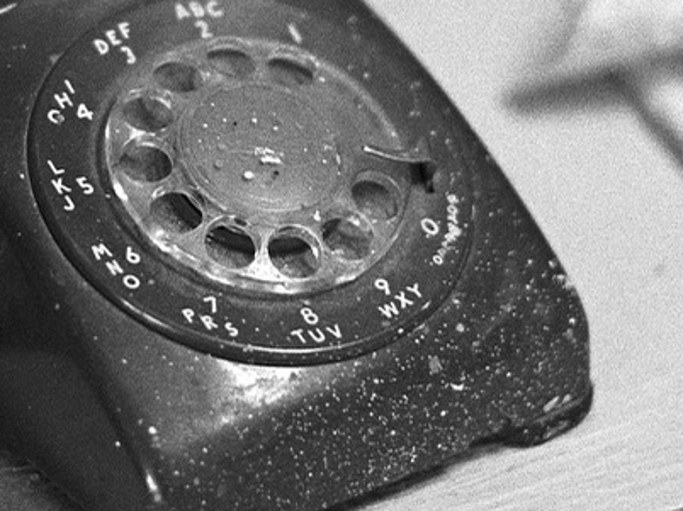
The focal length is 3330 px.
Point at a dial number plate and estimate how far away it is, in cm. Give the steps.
Pixel: (248, 182)
Endpoints: (39, 90), (454, 272)
Span in the image = sqrt((454 - 39)^2 + (272 - 90)^2) = 453 px
Physical span ≈ 10.7 cm
Depth = focal length * physical span / span in the image = 3330 * 10.7 / 453 = 78.7 cm
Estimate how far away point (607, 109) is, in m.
0.938
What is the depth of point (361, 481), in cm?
76.5
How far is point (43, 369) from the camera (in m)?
0.757
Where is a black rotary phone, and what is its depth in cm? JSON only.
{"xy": [133, 150], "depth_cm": 78.9}
